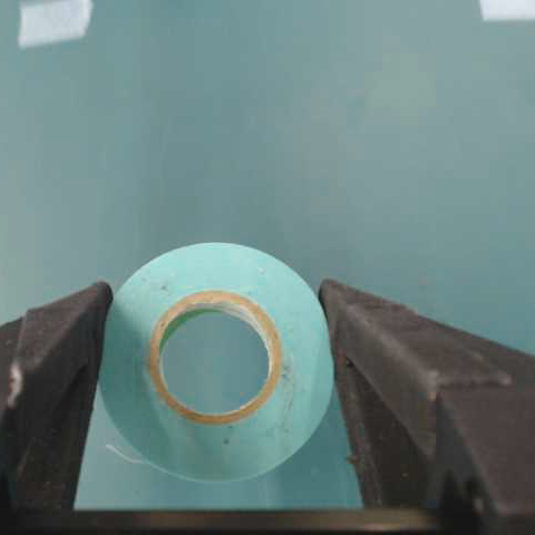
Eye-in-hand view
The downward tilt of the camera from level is 71 degrees.
